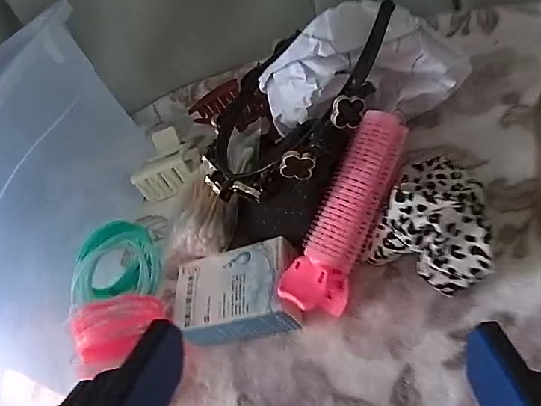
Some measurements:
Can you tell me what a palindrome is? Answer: A palindrome is a word or phrase that reads the same forwards and backwards, such as "level".
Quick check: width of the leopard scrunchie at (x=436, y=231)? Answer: 52 millimeters
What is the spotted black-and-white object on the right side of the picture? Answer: It is a fabric scrunchie.
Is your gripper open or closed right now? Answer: Your gripper is open, with its two fingers set wide apart.
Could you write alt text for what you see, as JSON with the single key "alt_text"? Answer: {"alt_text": "An assortment of hair accessories and small items, including a pink roller and a little box, lying on a floral fabric."}
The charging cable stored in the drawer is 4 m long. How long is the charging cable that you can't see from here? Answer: 4 m
